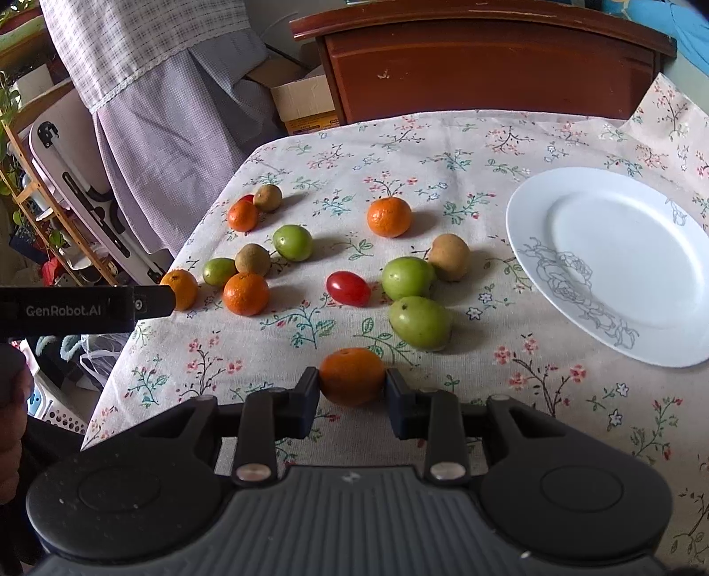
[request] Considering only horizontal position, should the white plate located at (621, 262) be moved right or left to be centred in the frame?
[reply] left
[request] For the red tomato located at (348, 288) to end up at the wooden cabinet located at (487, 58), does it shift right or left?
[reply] right
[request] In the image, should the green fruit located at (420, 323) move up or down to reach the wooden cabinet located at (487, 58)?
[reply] up
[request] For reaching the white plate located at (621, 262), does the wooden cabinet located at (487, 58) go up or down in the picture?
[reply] down
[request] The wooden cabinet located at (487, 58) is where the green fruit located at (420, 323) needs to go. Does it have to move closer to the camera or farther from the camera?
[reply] farther
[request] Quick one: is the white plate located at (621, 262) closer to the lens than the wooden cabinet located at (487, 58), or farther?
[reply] closer
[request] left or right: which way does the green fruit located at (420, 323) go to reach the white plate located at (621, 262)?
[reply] right
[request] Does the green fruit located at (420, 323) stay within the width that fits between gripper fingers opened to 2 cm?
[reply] No.
